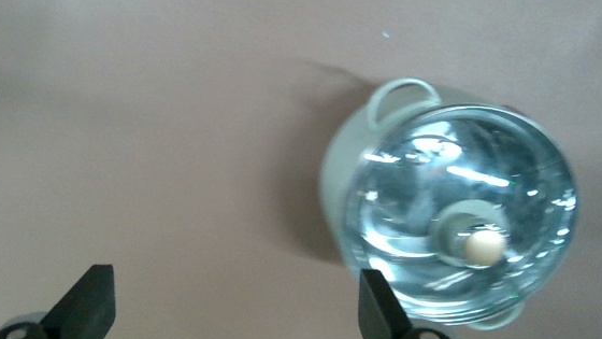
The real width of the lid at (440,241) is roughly 22.4 centimeters.
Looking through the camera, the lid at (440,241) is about 38.6 centimeters away.
